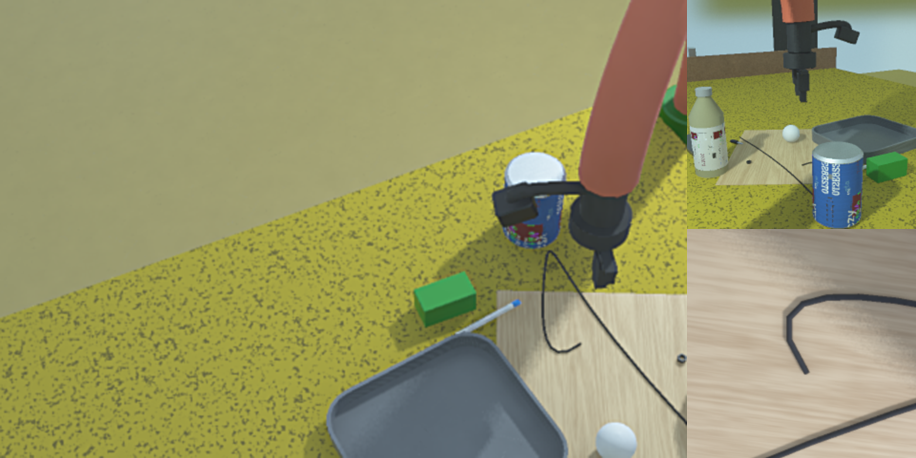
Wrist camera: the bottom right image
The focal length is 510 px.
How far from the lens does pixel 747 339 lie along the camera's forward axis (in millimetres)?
258

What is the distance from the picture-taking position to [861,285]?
0.248 meters

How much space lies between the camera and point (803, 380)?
26.2 cm

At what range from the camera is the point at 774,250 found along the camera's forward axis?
0.806ft

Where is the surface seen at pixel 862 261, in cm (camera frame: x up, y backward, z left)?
(3.9, -24.5, -2.9)

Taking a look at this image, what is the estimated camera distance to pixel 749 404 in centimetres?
26.7

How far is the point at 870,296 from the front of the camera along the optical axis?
0.246 meters

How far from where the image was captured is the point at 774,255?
0.809 ft

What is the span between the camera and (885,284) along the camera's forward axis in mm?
247

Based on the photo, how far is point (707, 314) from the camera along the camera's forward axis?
256 mm
